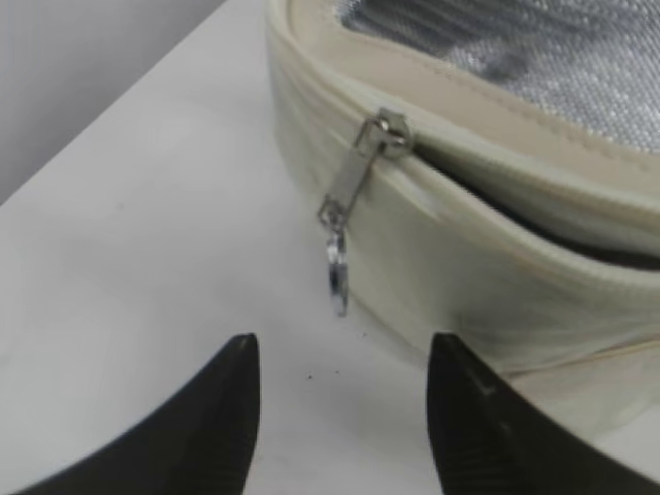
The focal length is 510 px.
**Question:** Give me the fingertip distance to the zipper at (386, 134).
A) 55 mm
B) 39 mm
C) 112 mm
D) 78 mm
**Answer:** A

